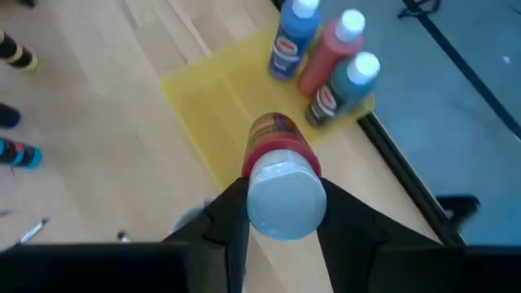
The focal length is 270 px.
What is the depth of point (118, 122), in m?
0.397
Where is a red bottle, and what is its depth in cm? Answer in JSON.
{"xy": [340, 43], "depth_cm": 30.3}
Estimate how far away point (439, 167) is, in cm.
136.3
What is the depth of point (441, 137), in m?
1.399
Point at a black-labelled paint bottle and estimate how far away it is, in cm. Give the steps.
Location: (20, 155)
Edges: (16, 166), (22, 143)
Size in pixels = sqrt((22 - 16)^2 + (166 - 143)^2) = 24 px
True size ≈ 3.1 cm
Depth = focal length * true size / size in pixels = 270 * 3.1 / 24 = 34.9 cm
